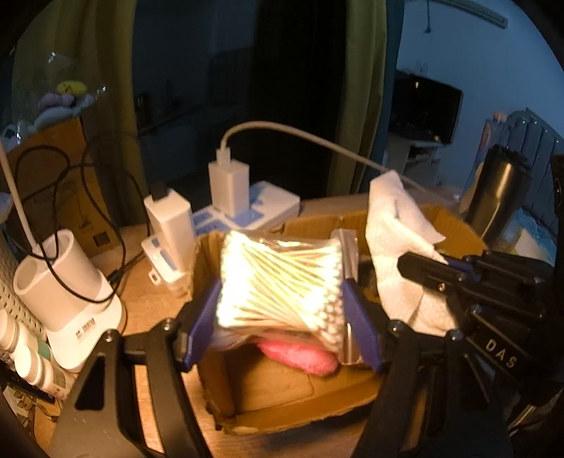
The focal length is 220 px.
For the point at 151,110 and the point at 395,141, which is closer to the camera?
the point at 151,110

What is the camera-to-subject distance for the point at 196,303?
0.297 feet

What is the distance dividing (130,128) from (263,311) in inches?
11.91

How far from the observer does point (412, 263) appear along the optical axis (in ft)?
0.392

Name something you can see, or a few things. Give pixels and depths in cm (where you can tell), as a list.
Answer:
- cardboard box (282, 415)
- pink toy (300, 356): 11.6 cm
- bench (148, 302): 16.9 cm

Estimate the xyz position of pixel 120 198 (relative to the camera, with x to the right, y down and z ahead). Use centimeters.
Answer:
(-24.6, -4.5, 26.3)

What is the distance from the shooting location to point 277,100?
0.617 metres

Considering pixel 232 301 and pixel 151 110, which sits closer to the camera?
pixel 232 301

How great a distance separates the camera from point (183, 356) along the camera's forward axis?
6.2 centimetres

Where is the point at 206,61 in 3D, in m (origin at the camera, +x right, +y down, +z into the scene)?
(-0.197, -0.441, 0.421)

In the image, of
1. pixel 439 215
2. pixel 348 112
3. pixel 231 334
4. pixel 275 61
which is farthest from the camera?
pixel 348 112

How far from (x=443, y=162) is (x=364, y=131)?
1.303 metres

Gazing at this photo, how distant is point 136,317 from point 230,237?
13.4 cm

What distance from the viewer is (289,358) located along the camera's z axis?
117 millimetres

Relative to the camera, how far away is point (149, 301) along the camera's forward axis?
170 millimetres

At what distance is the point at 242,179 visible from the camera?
0.719 ft

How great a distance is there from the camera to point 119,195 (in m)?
0.260

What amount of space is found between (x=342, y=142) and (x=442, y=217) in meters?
0.596
